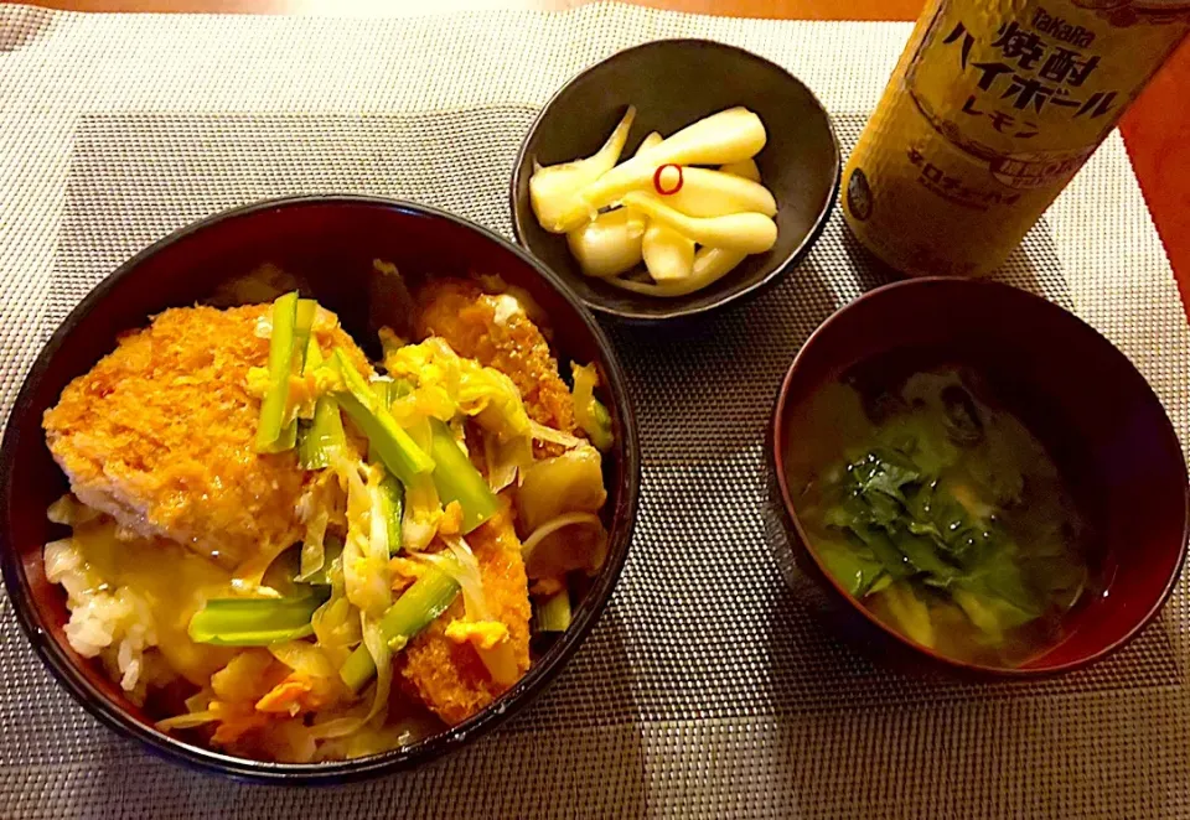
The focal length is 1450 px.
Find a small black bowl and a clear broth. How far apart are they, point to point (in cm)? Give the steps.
Small black bowl: pixel (669, 109), depth ≈ 48.5 cm
Clear broth: pixel (968, 478), depth ≈ 42.3 cm
Offset in the image plane ≈ 14.6 cm
Depth offset = 48.5 − 42.3 = 6.2 cm
Total distance = √(offset in the image plane² + depth offset²) = √(14.6² + 6.2²) = 15.9 cm
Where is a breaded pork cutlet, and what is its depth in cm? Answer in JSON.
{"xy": [185, 434], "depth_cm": 35.5}
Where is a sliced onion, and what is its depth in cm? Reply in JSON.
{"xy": [554, 528], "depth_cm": 37.4}
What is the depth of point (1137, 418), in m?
0.408
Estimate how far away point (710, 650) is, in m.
0.410
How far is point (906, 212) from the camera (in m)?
0.458
